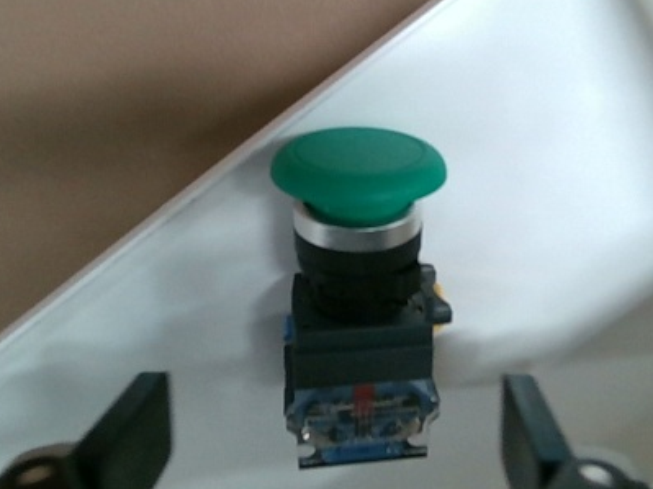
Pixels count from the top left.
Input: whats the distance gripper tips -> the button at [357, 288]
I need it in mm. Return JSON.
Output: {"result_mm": 28}
